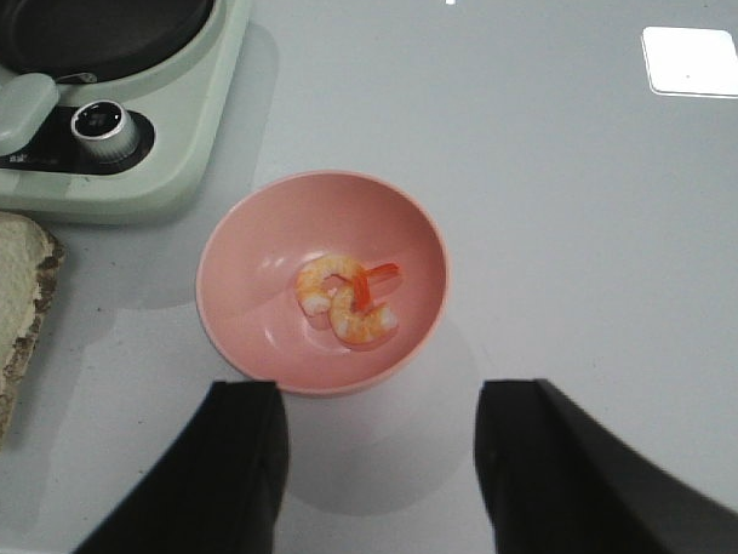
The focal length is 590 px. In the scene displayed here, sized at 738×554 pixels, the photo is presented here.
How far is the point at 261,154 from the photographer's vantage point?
43.3 centimetres

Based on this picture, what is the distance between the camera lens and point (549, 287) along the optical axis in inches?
14.70

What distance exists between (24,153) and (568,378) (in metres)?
0.347

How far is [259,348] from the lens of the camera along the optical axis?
1.118ft

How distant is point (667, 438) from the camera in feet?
1.073

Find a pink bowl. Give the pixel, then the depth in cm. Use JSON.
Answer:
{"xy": [250, 304], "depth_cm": 35.7}

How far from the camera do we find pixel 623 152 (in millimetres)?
425

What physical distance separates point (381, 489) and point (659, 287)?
212 millimetres

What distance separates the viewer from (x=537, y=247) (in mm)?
388

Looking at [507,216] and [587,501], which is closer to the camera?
[587,501]

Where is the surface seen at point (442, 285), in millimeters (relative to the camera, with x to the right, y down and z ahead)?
(39, 4, 313)

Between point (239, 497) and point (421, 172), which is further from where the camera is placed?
point (421, 172)

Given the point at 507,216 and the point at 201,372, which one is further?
the point at 507,216

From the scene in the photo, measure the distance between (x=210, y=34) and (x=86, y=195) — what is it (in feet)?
0.461

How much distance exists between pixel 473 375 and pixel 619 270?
4.75 inches

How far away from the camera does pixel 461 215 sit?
0.402 meters

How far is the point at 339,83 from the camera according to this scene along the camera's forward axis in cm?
46.6

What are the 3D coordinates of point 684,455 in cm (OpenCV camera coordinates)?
(17.0, 9.6, 32.3)
